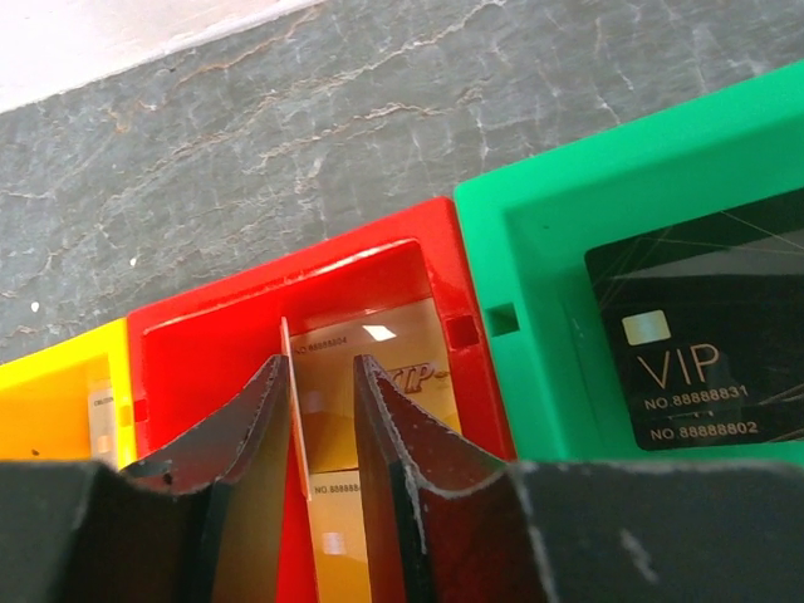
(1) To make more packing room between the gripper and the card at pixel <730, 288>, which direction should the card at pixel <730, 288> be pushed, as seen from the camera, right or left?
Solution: right
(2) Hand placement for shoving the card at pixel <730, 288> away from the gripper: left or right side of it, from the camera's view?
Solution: left
